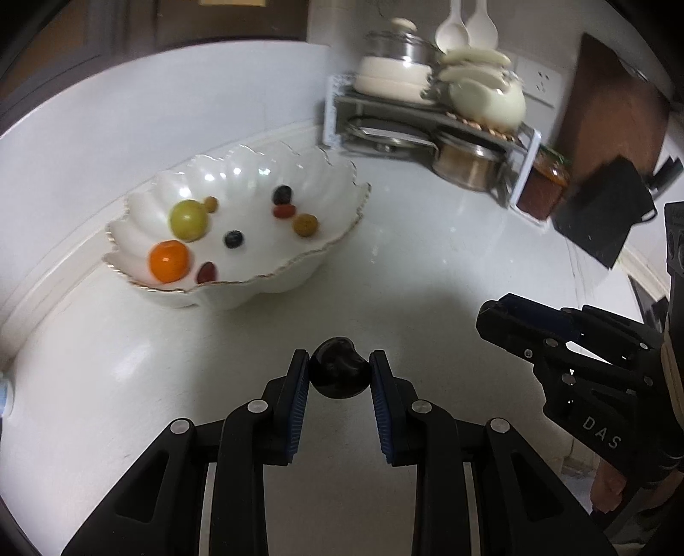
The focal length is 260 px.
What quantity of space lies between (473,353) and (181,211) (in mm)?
325

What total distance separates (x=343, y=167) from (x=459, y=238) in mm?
178

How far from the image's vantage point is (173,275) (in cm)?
21.2

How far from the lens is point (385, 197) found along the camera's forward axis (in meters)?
0.378

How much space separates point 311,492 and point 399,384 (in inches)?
4.34

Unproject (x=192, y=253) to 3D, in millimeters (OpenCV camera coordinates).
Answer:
(-162, -41, 257)

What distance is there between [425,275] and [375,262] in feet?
0.179

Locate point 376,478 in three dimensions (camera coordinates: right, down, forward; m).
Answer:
(0.025, 0.124, 0.140)

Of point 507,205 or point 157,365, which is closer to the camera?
point 157,365

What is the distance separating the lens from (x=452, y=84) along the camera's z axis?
0.345 m

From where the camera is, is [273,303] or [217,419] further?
[273,303]

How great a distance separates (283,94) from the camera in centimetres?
39.0

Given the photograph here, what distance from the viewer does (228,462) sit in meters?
0.052

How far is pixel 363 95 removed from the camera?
1.314 feet

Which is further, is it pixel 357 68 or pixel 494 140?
pixel 357 68

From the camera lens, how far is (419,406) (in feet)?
0.255

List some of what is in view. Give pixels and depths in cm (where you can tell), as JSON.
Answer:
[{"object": "white scalloped bowl", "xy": [338, 188], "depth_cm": 28.8}, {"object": "black knife block", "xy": [602, 209]}, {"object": "glossy dark plum", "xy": [338, 371], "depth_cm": 11.0}]

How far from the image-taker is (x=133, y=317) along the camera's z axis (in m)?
0.205
